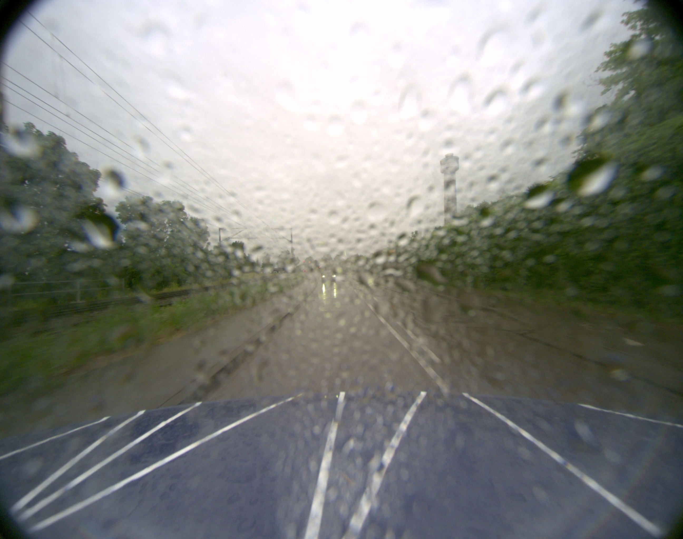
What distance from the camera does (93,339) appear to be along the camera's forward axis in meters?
3.96

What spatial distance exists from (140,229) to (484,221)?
26.2 metres

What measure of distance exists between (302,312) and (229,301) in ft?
8.89

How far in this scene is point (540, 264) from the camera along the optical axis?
27.2 feet

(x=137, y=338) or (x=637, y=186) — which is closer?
(x=137, y=338)

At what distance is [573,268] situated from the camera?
6802 millimetres

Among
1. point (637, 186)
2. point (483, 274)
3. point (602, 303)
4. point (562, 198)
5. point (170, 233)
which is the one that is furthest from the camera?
point (170, 233)

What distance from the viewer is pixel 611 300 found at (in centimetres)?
601

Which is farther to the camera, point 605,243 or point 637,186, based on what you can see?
point 605,243

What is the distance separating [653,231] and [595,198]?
145cm

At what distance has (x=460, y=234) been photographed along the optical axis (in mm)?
12737

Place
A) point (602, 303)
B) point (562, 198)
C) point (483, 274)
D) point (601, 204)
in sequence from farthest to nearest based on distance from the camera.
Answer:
point (483, 274)
point (562, 198)
point (602, 303)
point (601, 204)

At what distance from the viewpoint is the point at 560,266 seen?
7989 mm

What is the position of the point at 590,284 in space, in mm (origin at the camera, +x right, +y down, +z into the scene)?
(6881, 347, 6651)

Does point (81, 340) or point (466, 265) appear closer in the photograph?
point (81, 340)

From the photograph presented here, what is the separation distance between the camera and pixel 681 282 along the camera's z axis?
519 cm

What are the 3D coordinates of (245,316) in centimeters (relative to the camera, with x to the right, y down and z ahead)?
(-328, 150, 807)

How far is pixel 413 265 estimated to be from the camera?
73.8 ft

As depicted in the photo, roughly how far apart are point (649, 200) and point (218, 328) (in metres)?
10.4

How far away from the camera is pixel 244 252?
203 ft

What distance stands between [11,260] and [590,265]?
2321cm

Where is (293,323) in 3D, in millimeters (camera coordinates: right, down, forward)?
(-1565, 1632, 7678)

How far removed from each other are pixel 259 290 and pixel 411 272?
1654cm
